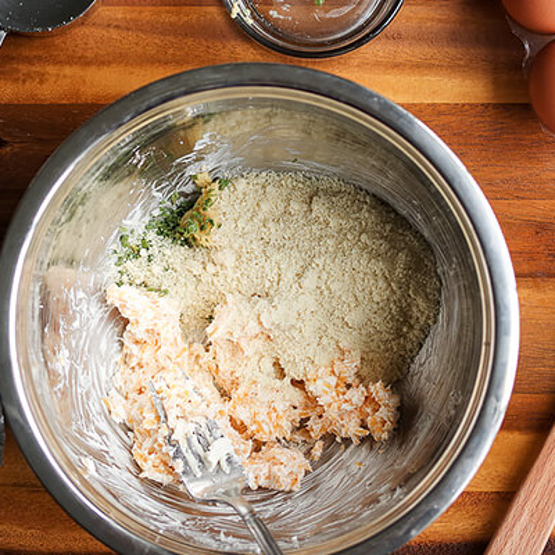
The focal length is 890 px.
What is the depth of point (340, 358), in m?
0.381
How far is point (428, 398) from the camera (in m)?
0.370
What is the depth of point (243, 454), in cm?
37.3
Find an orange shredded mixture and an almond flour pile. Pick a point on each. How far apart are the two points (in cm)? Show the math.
Orange shredded mixture: at (235, 394), depth ≈ 38.0 cm
Almond flour pile: at (269, 319), depth ≈ 38.1 cm
Gap across the image ≈ 3.5 cm
Depth gap = 38.1 - 38.0 = 0.1 cm
Total distance = √(gap across the image² + depth gap²) = √(3.5² + 0.1²) = 3.5 cm
